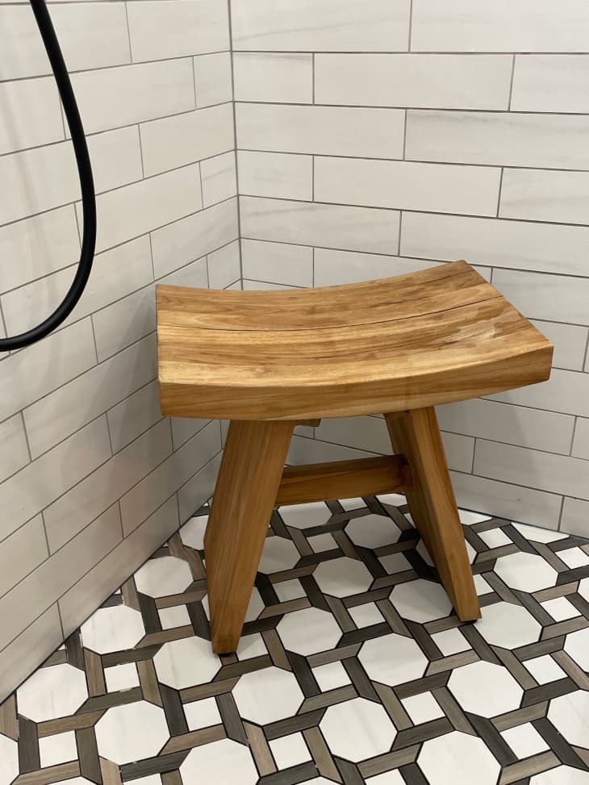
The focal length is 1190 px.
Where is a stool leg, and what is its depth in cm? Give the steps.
Pixel: (241, 521)
Edge pixels: (217, 652), (261, 423)
Size in the image = √((261 − 217)² + (652 − 423)²) = 233 px
Actual size ≈ 33.1 cm
Distance from the camera = focal length × actual size / size in the image = 1190 × 33.1 / 233 = 169.1 cm
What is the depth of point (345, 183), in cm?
191.5
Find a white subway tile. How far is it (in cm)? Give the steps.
Pixel: (415, 81)
Edge pixels: (315, 79), (510, 82)
Size in the image = √((510 − 315)² + (82 − 79)²) = 195 px
Actual size ≈ 29.5 cm
Distance from the camera = focal length × actual size / size in the image = 1190 × 29.5 / 195 = 180.0 cm
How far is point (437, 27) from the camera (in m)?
1.756
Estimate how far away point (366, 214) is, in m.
1.922
